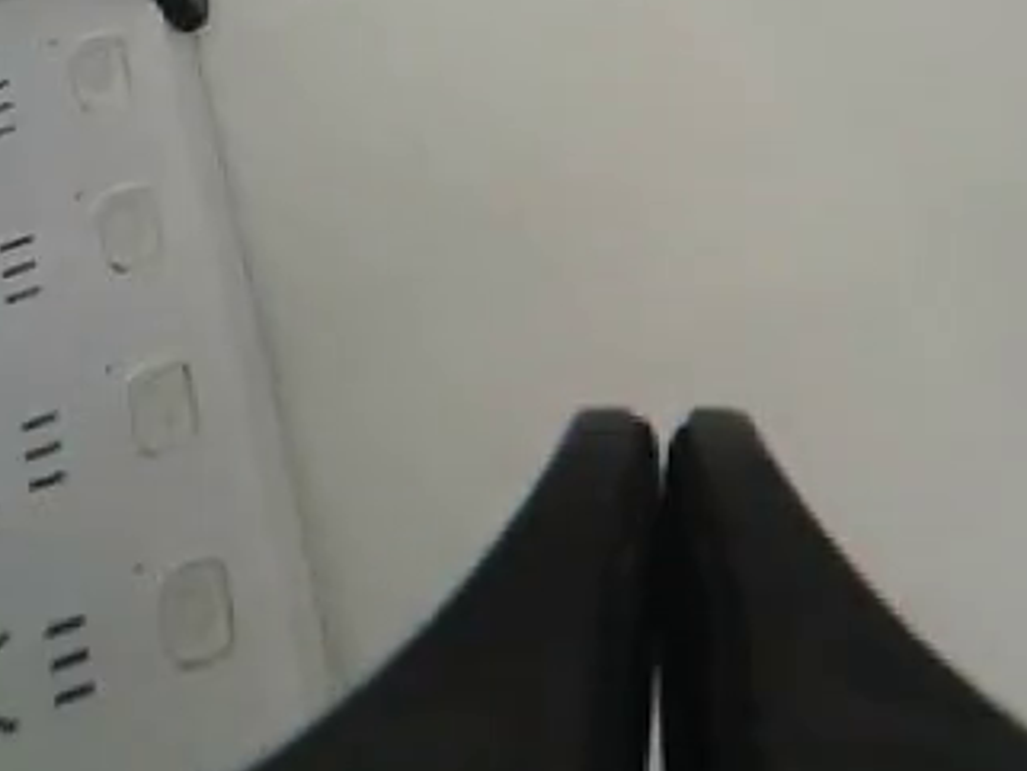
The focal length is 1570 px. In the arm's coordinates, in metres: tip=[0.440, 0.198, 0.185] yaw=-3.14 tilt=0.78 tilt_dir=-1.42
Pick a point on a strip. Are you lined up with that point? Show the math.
Strip: at (97, 423)
Where the gripper would land, going straight down: (773, 754)
Error right in the image: about -0.136 m
Error up in the image: about 0.060 m
Image right, in the arm's axes = (cos(yaw), sin(yaw)) = (cos(-3.14), sin(-3.14)) = (-1.000, -0.002)
Image up, in the arm's axes = (-sin(yaw), cos(yaw)) = (0.002, -1.000)
Move = error right * image right + error up * image up = -0.136 * (-1.000, -0.002) + 0.060 * (0.002, -1.000) = (0.136, -0.060) m
Goal = tip + move = (0.440, 0.198) + (0.136, -0.060) = (0.576, 0.138) m
Length of the move = sqrt(0.136^2 + (-0.060)^2) = 0.149 m
Lined up (within 0.02 m)? 0.149 >= 0.02, so no
